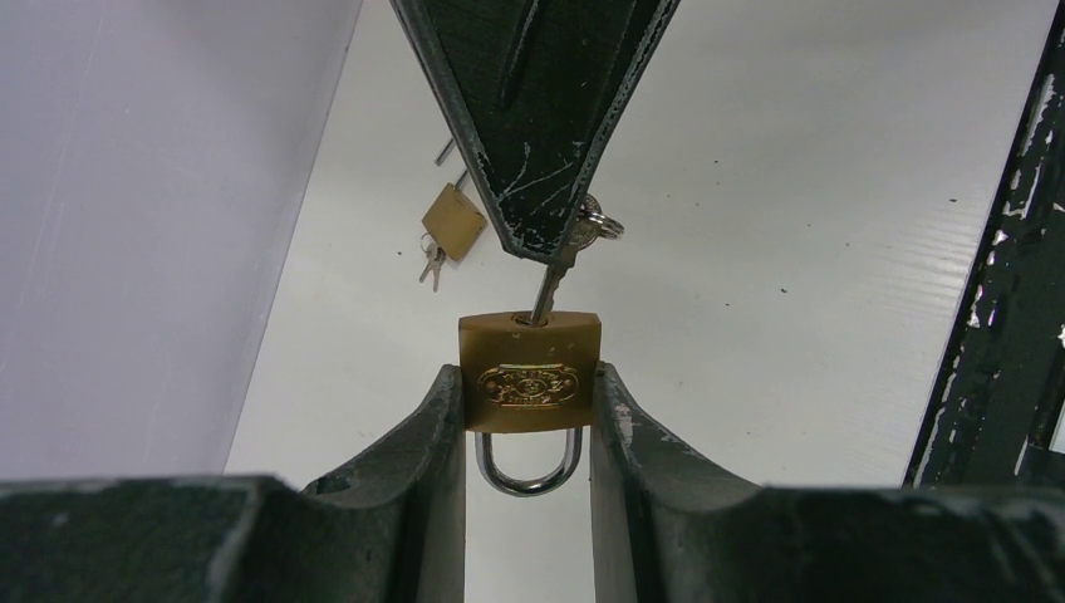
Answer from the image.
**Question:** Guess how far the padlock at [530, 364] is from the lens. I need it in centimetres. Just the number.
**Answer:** 13.8

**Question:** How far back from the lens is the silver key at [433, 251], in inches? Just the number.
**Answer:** 21.8

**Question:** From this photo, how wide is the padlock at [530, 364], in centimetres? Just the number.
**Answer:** 3.4

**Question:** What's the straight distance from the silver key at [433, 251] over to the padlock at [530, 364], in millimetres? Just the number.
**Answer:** 434

